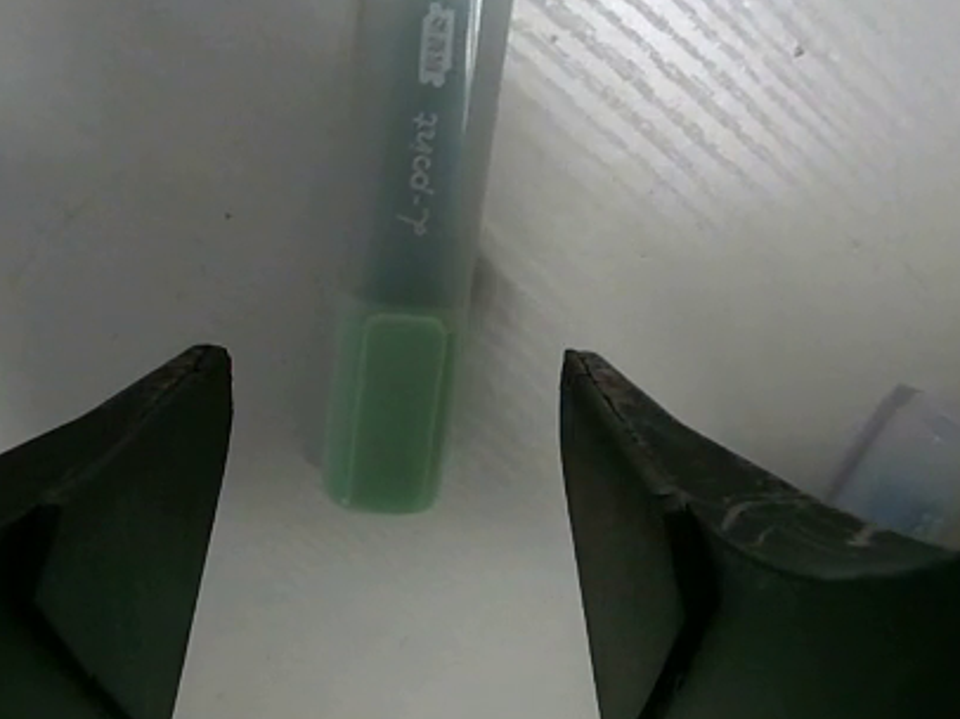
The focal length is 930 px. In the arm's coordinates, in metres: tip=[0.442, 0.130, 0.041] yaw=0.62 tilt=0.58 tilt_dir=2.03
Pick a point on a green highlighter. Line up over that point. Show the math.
Green highlighter: at (419, 211)
Where the gripper would land: (385, 333)
Offset right in the picture ≈ 0.007 m
Offset up in the picture ≈ 0.021 m
Picture right, in the arm's axes = (cos(yaw), sin(yaw)) = (cos(0.62), sin(0.62)) = (0.814, 0.581)
Picture up, in the arm's axes = (-sin(yaw), cos(yaw)) = (-0.581, 0.814)
Move = offset right × picture right + offset up × picture up = 0.007 × (0.814, 0.581) + 0.021 × (-0.581, 0.814) = (-0.007, 0.021) m
New position = tip + move = (0.442, 0.130) + (-0.007, 0.021) = (0.435, 0.151) m
Distance to move = √((-0.007)² + 0.021²) = 0.022 m
Lined up before moving (within 0.02 m)? 0.022 ≥ 0.02, so no
